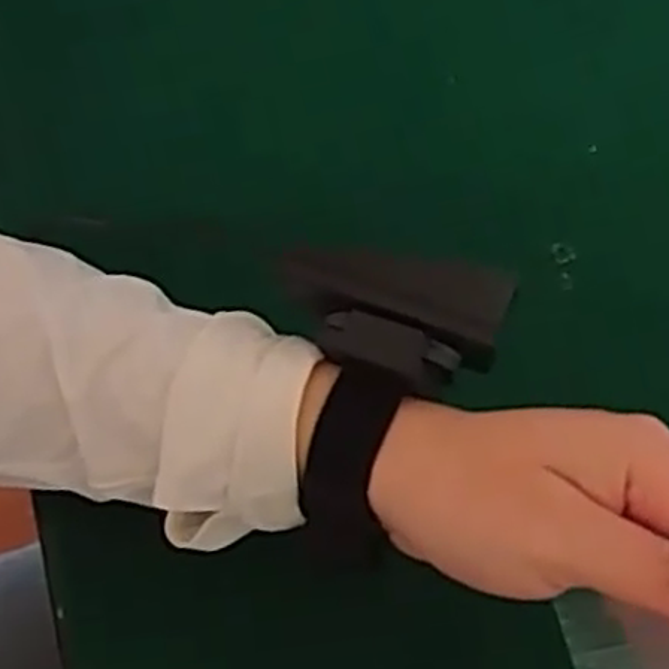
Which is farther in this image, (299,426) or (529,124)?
(529,124)

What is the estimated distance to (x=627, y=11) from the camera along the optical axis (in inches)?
20.74

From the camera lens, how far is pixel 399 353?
314 millimetres

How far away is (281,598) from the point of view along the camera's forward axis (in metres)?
0.52

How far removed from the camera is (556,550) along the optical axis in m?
0.28

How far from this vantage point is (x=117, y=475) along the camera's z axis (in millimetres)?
348

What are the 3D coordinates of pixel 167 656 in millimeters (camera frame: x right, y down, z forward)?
(-81, 155, 520)

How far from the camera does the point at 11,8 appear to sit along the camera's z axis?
20.52 inches

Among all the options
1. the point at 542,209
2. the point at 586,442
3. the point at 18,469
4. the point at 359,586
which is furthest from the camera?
the point at 359,586

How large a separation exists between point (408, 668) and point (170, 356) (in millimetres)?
241

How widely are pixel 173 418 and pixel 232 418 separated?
0.064 feet

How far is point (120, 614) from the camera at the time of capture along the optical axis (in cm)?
52.4

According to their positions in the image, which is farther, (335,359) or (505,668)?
(505,668)

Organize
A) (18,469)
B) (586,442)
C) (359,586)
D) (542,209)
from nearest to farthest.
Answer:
(586,442) → (18,469) → (542,209) → (359,586)

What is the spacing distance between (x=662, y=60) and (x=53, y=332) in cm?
34.1

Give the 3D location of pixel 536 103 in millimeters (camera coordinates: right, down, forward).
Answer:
(106, -121, 542)

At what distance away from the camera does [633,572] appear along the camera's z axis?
287mm

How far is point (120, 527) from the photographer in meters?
0.53

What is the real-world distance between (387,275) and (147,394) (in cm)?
8.7

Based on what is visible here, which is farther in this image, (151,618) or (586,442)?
(151,618)

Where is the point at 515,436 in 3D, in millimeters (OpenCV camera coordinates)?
(52, 29, 304)

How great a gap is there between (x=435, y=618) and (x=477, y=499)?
232mm

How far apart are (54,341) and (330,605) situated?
23.8 cm
